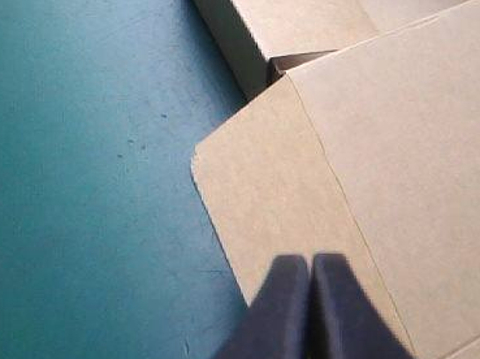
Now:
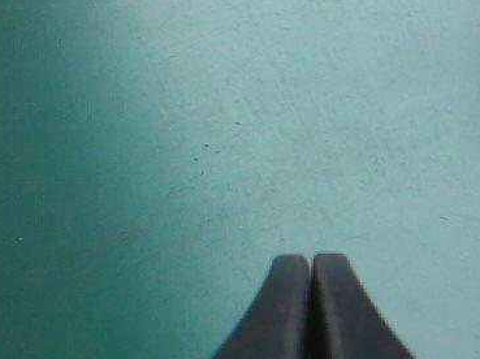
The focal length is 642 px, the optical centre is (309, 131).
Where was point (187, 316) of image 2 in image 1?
[115, 323]
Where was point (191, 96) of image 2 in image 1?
[114, 88]
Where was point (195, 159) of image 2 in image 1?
[120, 155]
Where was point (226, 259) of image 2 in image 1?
[155, 261]
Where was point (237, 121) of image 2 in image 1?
[164, 114]
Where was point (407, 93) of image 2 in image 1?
hidden
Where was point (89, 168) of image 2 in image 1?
[5, 169]
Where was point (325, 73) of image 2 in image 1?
hidden
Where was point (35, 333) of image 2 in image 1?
out of view
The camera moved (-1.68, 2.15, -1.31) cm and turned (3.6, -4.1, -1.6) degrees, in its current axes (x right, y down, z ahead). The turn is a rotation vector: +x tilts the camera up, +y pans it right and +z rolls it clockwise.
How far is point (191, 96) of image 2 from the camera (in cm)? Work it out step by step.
In image 1: (114, 88)
Lens distortion: small
Corrected for the turn = (114, 88) rotated by (-3.6, 4.1, 1.6) degrees = (164, 124)
Disparity in y = 124 − 96 = 28 px
Pixels from centre = 124 − 131 = -7 px
Depth = (focal length × move down − pixels from centre × move ahead) / disparity = (642 × 2.15 − (-7) × (-1.31)) / 28 = (1380.3 − 9.17) / 28 = 1371.13 / 28 = 49.0 cm
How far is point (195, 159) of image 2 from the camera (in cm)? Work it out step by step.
In image 1: (120, 155)
Lens distortion: small
Corrected for the turn = (120, 155) rotated by (-3.6, 4.1, 1.6) degrees = (167, 190)
Disparity in y = 190 − 159 = 31 px
Pixels from centre = 190 − 131 = 59 px
Depth = (focal length × move down − pixels from centre × move ahead) / disparity = (642 × 2.15 − 59 × (-1.31)) / 31 = (1380.3 − (-77.29)) / 31 = 1457.59 / 31 = 47.0 cm
